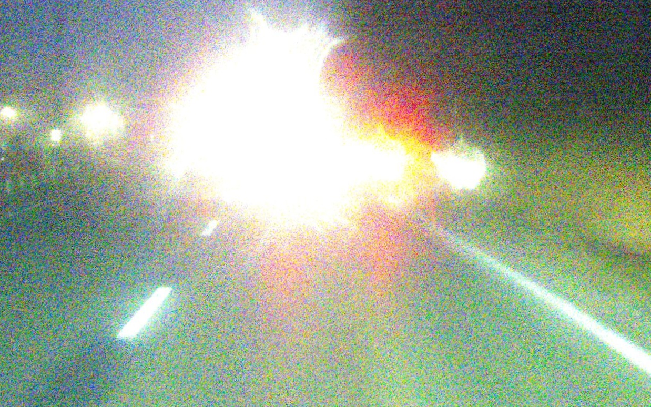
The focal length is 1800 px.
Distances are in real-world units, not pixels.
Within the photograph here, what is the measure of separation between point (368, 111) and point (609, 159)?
5.70m

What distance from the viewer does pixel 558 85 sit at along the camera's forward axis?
49.8m

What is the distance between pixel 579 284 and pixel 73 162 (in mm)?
47163

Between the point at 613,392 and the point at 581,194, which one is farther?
the point at 581,194

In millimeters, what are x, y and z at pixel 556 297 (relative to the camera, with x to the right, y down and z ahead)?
(2273, 917, 17744)

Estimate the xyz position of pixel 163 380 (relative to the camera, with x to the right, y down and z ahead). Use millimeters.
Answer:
(-1062, 1151, 11866)

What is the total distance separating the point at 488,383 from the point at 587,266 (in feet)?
21.0

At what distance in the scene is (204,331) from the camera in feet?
48.0

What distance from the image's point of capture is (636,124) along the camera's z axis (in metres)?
36.0

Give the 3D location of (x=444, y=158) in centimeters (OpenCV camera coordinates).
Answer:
(233, -88, 3522)

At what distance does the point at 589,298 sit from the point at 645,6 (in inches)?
801

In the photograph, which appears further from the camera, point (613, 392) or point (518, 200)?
point (518, 200)

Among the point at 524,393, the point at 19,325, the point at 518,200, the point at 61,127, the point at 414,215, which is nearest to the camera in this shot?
the point at 524,393

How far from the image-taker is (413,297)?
1747 centimetres

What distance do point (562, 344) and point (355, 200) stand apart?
16348 millimetres

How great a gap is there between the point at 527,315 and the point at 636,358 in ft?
11.1

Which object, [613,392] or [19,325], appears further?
[19,325]

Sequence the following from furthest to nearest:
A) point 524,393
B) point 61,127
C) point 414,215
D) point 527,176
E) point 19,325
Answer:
1. point 61,127
2. point 527,176
3. point 414,215
4. point 19,325
5. point 524,393

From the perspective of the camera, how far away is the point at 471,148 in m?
35.1

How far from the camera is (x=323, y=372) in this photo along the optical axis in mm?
11928

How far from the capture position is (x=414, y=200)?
30.0 meters

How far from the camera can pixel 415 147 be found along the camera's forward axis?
3005cm

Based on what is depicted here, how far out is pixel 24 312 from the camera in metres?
16.2
